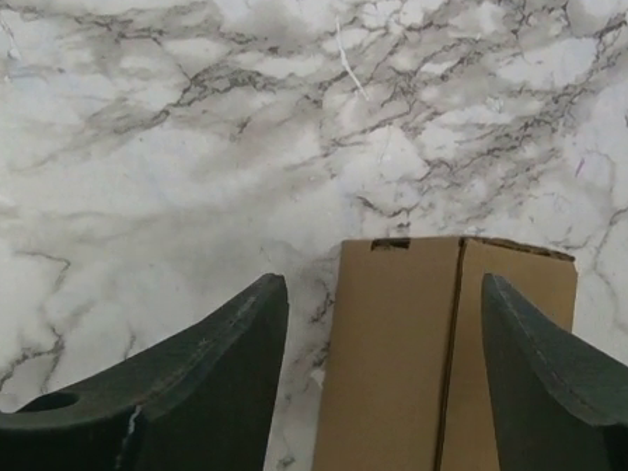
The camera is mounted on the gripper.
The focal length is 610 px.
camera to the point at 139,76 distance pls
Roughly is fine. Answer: 24 cm
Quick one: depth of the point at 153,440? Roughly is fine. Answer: 8 cm
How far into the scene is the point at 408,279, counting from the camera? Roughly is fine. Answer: 21 cm
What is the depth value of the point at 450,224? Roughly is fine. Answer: 29 cm
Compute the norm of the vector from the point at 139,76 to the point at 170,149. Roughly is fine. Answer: 3 cm
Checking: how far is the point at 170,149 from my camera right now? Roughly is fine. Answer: 25 cm
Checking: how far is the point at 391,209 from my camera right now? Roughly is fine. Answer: 28 cm
